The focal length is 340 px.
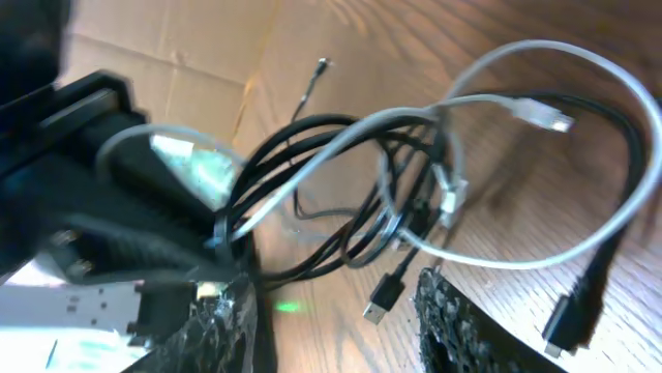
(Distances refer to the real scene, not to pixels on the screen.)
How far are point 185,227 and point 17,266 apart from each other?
0.207 ft

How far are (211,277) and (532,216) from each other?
152 mm

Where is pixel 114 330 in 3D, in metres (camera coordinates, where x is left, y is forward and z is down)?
(0.244, 0.380, 0.165)

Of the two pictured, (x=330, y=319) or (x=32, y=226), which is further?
(x=330, y=319)

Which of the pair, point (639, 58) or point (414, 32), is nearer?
point (639, 58)

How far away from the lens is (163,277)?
131 mm

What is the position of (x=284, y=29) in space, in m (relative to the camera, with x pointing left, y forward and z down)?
(0.083, 0.643, -0.299)

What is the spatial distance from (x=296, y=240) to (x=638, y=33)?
0.357 meters

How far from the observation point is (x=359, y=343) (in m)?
0.272

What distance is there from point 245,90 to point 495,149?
2.530 feet

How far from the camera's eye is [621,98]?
14.1 centimetres

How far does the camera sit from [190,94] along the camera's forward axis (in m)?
0.831

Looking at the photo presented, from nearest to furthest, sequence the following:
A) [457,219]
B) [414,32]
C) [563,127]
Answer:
[563,127] → [457,219] → [414,32]

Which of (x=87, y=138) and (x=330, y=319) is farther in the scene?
(x=330, y=319)

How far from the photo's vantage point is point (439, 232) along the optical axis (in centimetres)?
21.8

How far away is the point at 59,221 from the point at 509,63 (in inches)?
8.89

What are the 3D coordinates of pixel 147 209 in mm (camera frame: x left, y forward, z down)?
(69, 127, 9)

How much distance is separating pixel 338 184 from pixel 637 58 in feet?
0.815

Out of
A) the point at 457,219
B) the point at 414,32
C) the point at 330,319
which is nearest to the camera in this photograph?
the point at 457,219

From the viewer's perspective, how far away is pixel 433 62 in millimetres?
250

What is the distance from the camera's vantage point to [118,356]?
14.74 inches

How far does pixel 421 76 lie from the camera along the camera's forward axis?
26.0 centimetres

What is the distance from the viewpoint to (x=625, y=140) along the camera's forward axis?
0.137 m
